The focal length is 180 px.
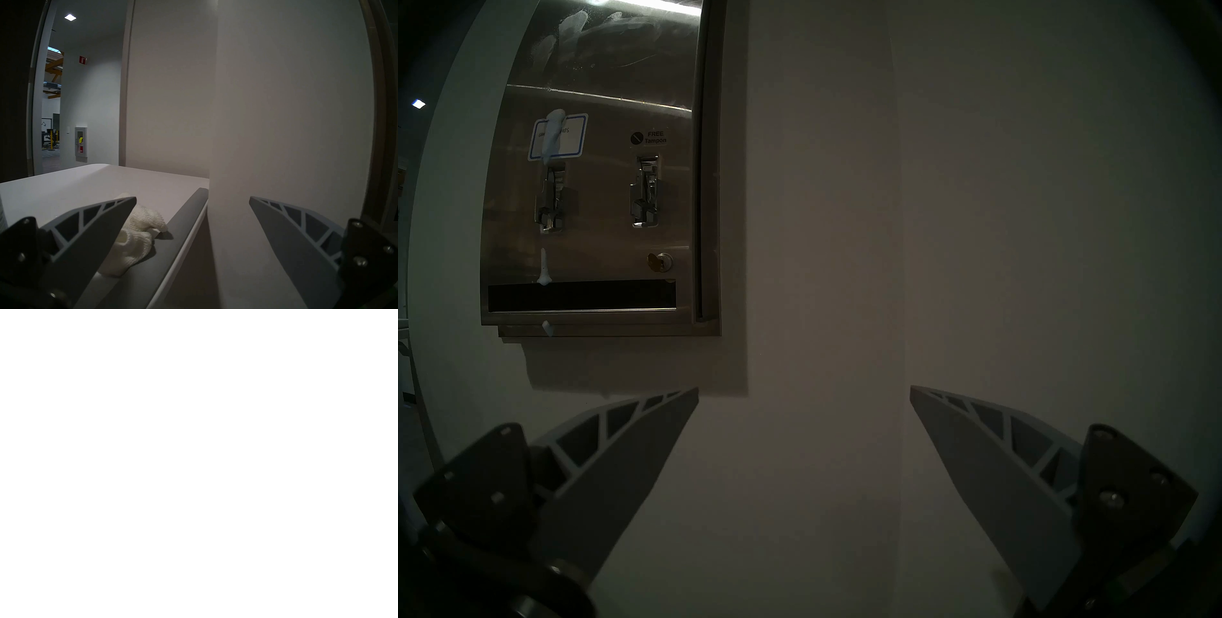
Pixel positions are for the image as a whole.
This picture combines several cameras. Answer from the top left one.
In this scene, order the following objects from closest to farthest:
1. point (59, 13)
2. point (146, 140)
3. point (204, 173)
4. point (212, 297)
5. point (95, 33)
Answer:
point (212, 297), point (204, 173), point (146, 140), point (59, 13), point (95, 33)

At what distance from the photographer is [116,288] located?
0.13 meters

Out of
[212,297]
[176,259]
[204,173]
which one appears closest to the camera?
[176,259]

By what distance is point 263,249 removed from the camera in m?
0.33

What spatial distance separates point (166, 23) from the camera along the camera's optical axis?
649 millimetres

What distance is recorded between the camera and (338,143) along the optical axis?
0.911ft

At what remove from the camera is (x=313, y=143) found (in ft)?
0.96

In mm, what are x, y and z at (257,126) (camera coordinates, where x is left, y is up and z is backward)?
(-107, 50, -318)

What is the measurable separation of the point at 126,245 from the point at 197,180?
0.38 m

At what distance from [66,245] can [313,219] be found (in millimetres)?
104

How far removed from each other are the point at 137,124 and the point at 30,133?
94.3 centimetres

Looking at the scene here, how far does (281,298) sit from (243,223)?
0.19 m

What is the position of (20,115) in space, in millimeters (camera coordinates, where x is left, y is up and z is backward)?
(1162, 250, -901)

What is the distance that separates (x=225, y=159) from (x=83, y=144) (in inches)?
135.22

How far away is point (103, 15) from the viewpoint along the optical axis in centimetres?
195.7

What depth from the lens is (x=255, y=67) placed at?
0.31 meters

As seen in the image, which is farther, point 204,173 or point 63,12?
point 63,12

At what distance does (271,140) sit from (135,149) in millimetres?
597

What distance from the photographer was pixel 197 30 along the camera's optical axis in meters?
0.61

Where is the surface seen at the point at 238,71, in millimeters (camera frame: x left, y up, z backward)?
(-76, 156, -318)

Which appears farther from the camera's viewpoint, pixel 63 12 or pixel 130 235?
pixel 63 12

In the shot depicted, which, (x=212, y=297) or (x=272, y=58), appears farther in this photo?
(x=212, y=297)

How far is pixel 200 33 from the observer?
1.999 ft
